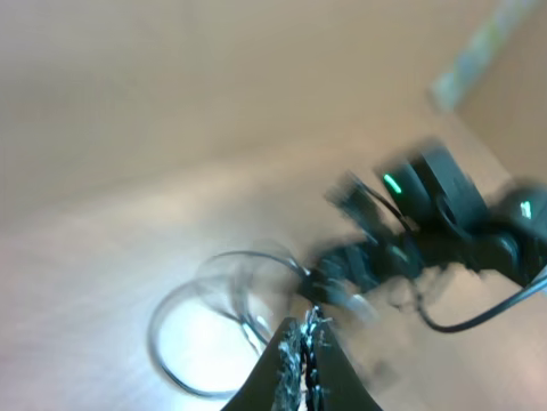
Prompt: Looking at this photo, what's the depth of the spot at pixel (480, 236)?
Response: Around 290 mm.

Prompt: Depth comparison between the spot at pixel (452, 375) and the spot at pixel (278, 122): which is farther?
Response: It's the spot at pixel (278, 122).

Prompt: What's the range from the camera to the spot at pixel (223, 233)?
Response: Roughly 617 mm.

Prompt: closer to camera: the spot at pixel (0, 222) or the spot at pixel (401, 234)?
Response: Looks like the spot at pixel (401, 234).

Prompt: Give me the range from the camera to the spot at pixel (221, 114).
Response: The camera is 612 mm from the spot at pixel (221, 114).

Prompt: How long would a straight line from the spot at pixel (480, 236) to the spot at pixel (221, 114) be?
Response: Around 445 mm.

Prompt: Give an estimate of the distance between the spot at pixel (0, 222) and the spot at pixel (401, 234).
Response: That's roughly 539 mm.

